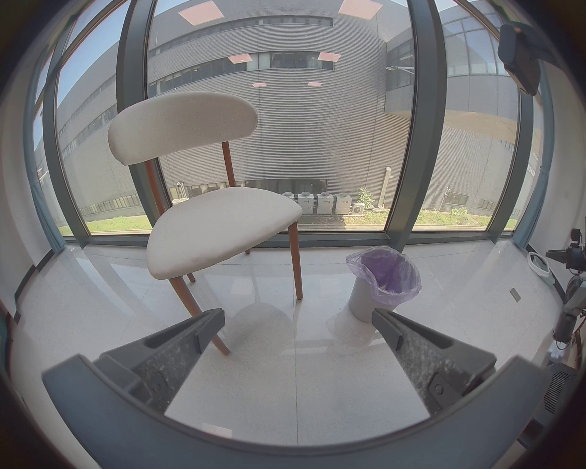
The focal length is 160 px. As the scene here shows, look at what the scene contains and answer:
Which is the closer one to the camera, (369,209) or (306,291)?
(306,291)

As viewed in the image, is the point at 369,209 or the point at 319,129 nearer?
the point at 319,129

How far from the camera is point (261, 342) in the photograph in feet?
1.656

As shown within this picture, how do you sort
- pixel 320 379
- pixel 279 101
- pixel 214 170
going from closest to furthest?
1. pixel 320 379
2. pixel 279 101
3. pixel 214 170

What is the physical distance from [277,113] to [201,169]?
50.6 cm

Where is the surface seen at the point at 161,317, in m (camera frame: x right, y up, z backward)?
(-0.591, -0.370, -0.536)

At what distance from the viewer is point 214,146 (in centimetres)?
71.6

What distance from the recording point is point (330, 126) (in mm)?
673

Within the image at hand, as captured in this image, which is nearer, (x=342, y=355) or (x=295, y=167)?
(x=342, y=355)

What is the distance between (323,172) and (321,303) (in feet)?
2.137

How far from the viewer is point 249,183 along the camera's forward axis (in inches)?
33.04

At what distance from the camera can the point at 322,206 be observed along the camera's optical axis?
91.1 cm

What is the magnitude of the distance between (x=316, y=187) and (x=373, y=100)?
1.818 feet

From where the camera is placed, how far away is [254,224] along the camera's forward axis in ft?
1.111

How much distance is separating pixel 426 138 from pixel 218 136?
2.986 feet

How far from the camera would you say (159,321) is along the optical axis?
51.9 centimetres

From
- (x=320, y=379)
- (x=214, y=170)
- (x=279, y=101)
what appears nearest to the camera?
(x=320, y=379)

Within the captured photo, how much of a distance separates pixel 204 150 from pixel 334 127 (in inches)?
27.06

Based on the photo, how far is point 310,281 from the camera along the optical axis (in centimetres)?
73.5

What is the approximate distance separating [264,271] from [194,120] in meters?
0.715

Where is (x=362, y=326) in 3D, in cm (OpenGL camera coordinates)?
(27.4, -36.3, -54.3)

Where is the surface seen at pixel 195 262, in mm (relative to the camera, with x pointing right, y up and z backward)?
(-176, -50, -257)

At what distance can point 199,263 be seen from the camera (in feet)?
0.853
